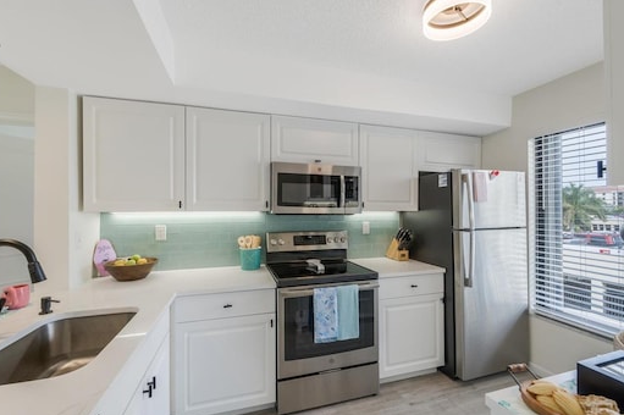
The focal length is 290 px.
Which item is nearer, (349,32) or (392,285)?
(349,32)

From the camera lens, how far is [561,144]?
232cm

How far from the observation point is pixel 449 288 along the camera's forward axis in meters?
2.41

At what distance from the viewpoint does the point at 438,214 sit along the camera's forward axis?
2.51m

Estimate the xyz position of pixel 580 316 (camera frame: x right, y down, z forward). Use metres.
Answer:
(2.11, 0.85, 2.24)

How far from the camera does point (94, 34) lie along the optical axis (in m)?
1.30

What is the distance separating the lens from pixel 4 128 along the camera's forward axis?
2.37 m

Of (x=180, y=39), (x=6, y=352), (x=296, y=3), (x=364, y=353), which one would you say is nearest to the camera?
(x=6, y=352)

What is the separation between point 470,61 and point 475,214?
1144mm

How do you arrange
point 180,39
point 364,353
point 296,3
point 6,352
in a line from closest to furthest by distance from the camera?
point 6,352 < point 296,3 < point 180,39 < point 364,353

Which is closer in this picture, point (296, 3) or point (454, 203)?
point (296, 3)

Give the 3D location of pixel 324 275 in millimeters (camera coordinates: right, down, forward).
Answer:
(95, 486, 2120)

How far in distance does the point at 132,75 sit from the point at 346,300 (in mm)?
1953

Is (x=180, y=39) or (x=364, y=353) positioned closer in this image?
(x=180, y=39)

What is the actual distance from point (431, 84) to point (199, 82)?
71.2 inches

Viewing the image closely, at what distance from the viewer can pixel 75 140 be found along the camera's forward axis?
195cm

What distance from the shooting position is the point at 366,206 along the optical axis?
2610 mm

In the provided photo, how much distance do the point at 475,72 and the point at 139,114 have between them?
2494 mm

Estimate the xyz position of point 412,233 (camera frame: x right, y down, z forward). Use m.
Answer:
(0.99, 0.25, 2.84)

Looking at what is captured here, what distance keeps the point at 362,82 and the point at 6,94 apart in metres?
2.41

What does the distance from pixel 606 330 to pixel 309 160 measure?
2513 millimetres

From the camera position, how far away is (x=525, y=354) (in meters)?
2.52

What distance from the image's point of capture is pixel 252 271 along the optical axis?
2369 mm
